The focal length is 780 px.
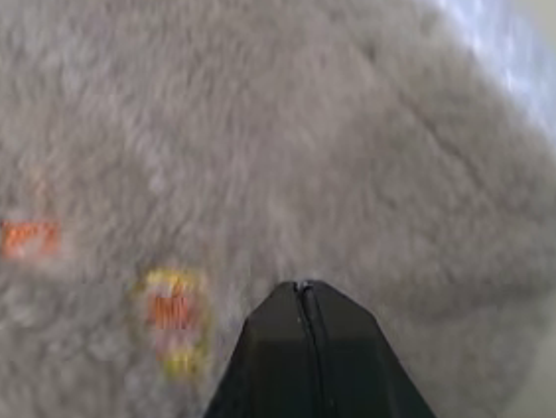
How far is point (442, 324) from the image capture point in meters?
0.119

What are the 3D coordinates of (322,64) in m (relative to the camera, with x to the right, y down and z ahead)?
(0.007, -0.024, 0.130)

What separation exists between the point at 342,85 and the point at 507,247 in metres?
0.037

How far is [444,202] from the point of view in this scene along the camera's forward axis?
12.4 centimetres

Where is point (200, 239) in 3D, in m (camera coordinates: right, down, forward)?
(-0.012, 0.005, 0.119)

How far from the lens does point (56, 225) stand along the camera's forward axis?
11.7 centimetres

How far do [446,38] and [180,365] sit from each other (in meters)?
0.067

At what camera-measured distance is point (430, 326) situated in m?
0.118

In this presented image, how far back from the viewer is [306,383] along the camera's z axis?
95 millimetres

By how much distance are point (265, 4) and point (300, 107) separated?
0.76 inches

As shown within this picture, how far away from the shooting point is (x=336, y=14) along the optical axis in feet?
0.433

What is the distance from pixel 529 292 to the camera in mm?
122

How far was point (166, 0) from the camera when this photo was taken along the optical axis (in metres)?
0.131

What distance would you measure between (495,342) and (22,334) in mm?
72

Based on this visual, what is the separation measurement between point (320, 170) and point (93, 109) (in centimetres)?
3.7

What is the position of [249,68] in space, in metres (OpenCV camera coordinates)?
(-0.005, -0.023, 0.129)

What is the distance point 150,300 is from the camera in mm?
115
